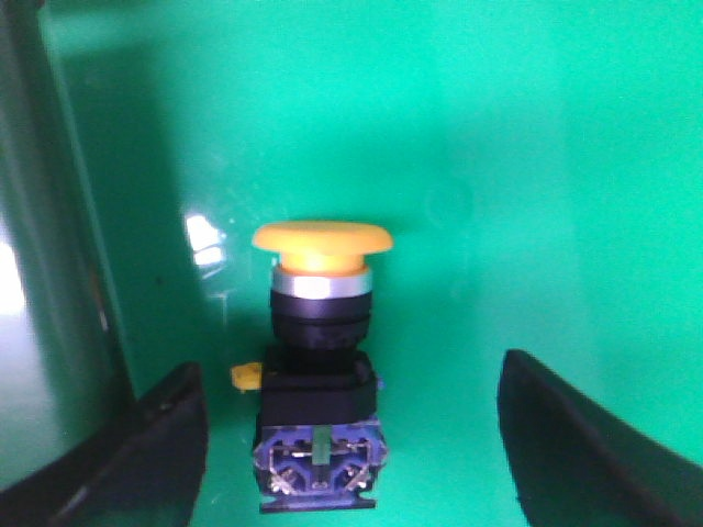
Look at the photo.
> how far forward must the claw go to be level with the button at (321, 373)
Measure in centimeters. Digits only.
1.5
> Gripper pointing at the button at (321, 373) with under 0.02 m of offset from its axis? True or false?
true
